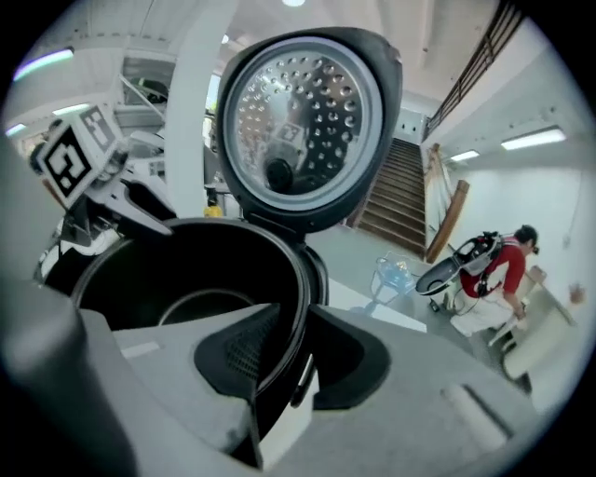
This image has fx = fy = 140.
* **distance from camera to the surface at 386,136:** 10.3 cm
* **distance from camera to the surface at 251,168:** 20.9 cm
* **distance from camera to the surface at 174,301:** 16.7 cm
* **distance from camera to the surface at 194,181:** 94.1 cm
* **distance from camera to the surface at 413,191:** 233.9 cm
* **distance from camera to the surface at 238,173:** 21.9 cm
